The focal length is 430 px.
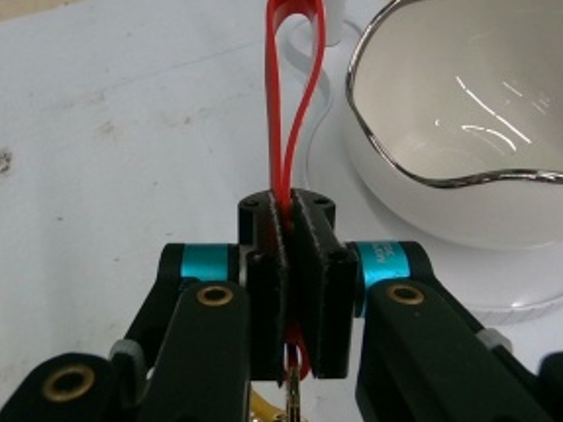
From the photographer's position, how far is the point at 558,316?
21.9 cm

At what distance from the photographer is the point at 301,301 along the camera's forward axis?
0.09m

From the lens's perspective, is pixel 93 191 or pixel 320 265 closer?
pixel 320 265

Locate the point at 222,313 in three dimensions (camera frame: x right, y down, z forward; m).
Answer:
(-0.009, 0.016, 0.065)

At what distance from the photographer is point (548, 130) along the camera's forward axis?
22.4 cm

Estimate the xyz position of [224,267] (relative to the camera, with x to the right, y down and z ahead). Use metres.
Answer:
(-0.012, 0.012, 0.086)

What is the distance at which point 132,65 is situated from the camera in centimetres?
32.2

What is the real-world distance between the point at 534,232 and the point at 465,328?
0.441 feet

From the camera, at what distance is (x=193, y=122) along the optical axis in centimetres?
28.7

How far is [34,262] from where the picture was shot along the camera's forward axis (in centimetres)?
22.0

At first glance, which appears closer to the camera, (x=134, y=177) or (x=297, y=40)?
(x=134, y=177)

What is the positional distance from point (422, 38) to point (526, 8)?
46 millimetres

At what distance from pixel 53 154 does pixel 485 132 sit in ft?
0.86

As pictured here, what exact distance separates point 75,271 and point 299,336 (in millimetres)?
173

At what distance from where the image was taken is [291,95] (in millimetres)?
305

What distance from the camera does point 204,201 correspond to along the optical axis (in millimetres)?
248

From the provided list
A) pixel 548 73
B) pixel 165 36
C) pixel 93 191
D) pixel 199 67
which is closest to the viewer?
pixel 548 73
